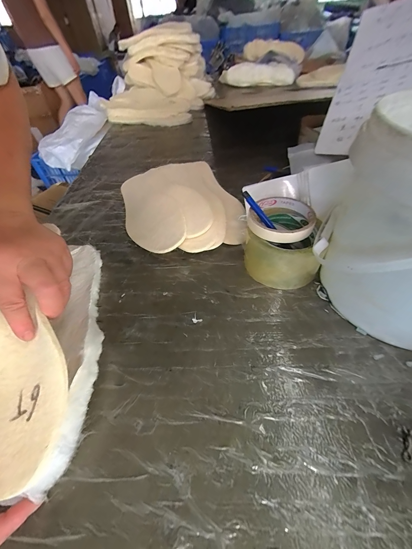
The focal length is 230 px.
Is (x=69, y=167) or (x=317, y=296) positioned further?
(x=69, y=167)

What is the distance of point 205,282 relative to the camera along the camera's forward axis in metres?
0.337

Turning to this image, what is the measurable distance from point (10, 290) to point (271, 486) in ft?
0.904

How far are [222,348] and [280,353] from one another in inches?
2.59

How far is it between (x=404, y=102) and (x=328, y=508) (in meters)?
0.377

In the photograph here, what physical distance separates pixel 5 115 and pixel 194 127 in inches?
25.09

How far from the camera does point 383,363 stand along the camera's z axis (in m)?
0.250

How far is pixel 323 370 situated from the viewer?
250 mm

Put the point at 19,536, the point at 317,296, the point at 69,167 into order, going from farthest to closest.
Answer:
the point at 69,167, the point at 317,296, the point at 19,536

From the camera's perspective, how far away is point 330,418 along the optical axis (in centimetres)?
22.0

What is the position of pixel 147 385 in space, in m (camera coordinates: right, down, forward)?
(-0.062, 0.117, 0.246)

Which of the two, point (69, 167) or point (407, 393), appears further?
point (69, 167)

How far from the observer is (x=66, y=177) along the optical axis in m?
1.192

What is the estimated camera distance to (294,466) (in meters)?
0.199

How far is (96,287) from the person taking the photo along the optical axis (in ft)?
1.039

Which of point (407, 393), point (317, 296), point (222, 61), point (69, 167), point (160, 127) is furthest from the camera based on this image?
point (222, 61)

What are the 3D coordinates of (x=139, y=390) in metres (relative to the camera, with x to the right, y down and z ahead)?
(-0.069, 0.121, 0.244)

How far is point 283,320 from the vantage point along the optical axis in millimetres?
290

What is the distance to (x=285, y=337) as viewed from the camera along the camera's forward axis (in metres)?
0.276

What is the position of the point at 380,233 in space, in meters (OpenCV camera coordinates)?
(0.153, -0.036, 0.204)

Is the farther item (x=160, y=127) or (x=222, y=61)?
(x=222, y=61)

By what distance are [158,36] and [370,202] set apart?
1.084 metres

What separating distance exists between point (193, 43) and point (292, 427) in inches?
47.23
